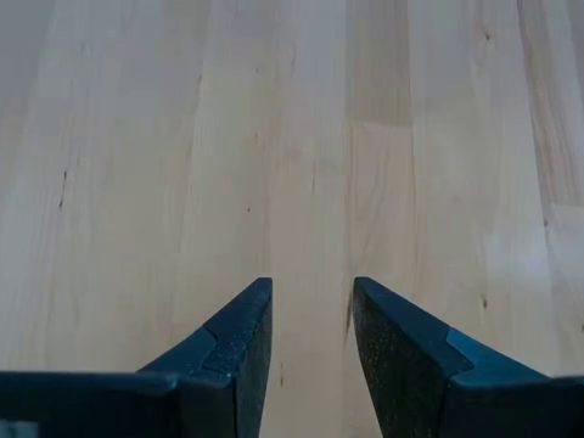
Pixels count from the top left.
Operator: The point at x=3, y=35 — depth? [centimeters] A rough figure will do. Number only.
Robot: 22
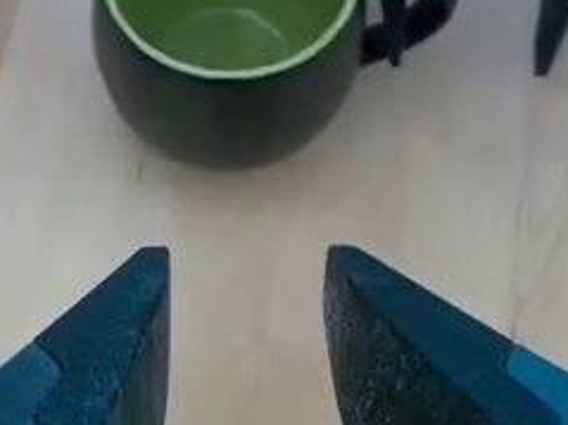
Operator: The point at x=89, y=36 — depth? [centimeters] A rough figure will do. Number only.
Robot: 34
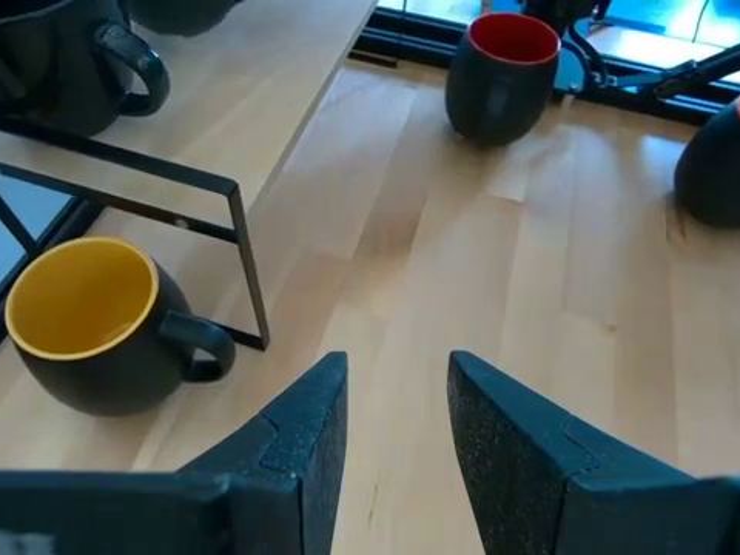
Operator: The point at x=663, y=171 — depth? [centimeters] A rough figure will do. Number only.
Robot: 55
